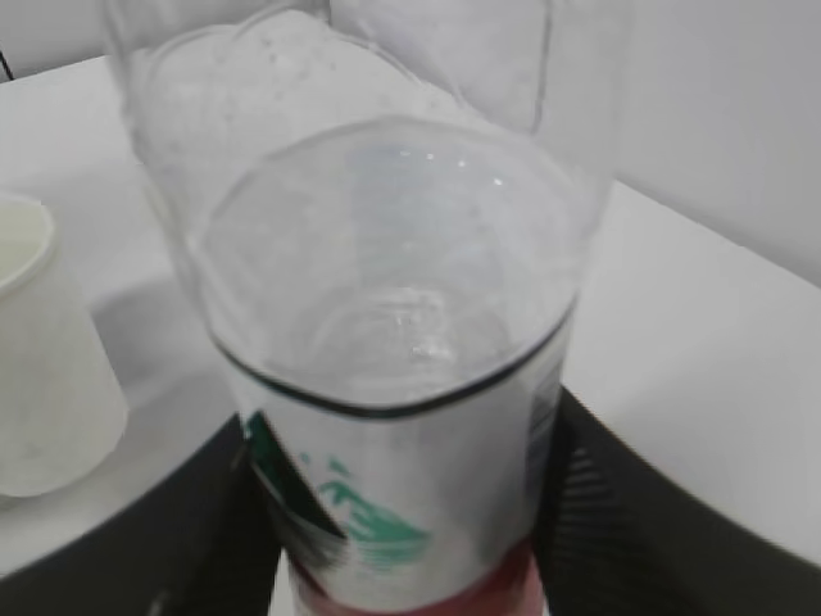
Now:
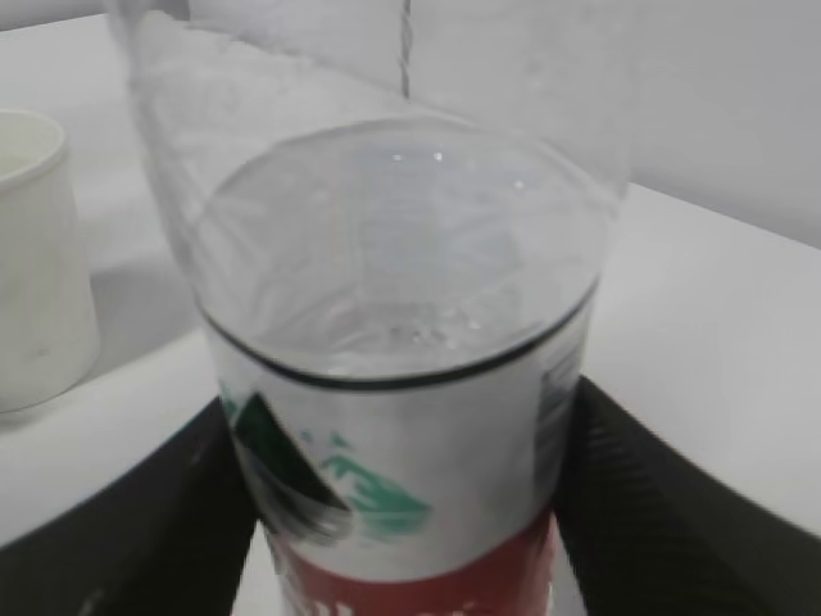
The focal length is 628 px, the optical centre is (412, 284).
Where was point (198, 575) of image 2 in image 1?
on the gripper
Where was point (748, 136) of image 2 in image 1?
out of view
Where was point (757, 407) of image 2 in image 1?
out of view
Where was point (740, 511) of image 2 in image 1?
on the gripper
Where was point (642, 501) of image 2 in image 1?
on the gripper
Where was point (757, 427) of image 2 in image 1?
out of view
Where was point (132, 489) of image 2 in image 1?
on the gripper
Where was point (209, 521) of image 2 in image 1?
on the gripper
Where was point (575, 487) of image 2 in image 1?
on the gripper
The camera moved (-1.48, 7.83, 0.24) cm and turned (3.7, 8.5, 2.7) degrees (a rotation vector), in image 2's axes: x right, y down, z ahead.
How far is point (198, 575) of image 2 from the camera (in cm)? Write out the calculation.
Match in image 1: it moves with the camera, so can't triangulate
Estimated depth ≈ 8.5 cm
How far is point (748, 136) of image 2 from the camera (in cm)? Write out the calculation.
Match in image 1: out of view, so can't triangulate
Estimated depth ≈ 30.3 cm
